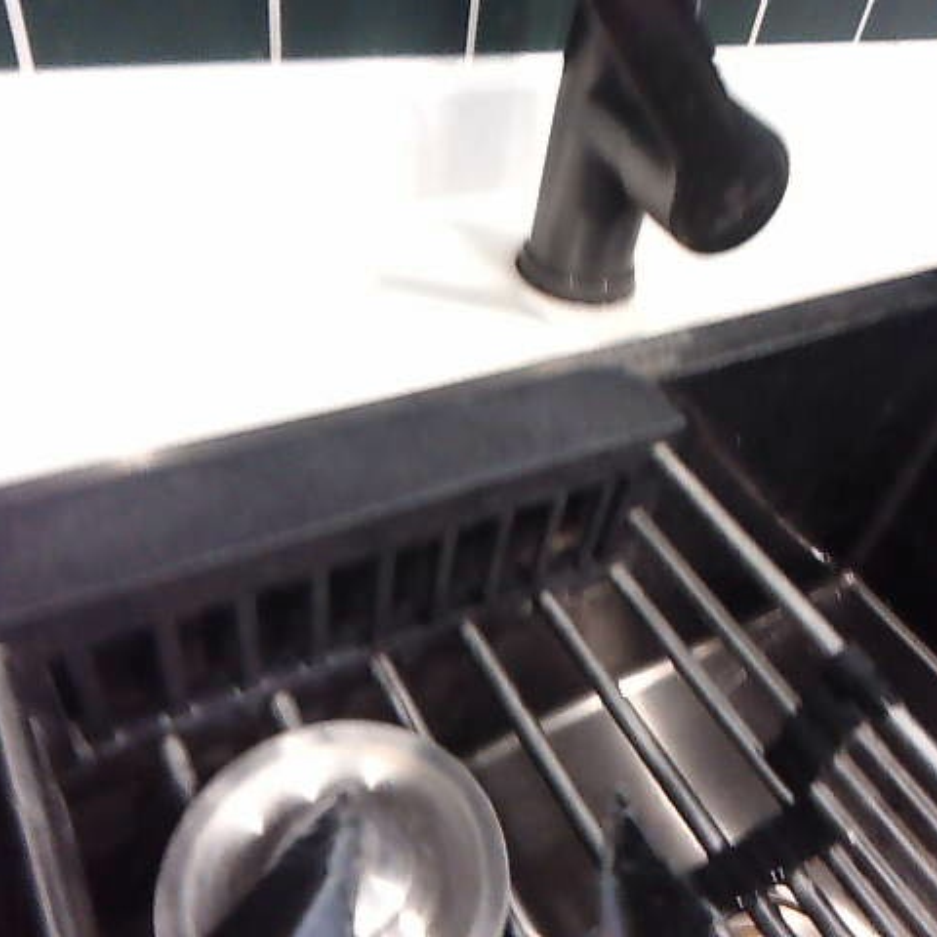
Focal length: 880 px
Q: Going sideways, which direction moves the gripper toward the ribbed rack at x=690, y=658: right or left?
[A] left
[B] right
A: B
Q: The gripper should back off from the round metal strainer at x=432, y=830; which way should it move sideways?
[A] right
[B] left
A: A
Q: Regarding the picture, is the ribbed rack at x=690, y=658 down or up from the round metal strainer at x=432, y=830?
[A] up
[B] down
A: A
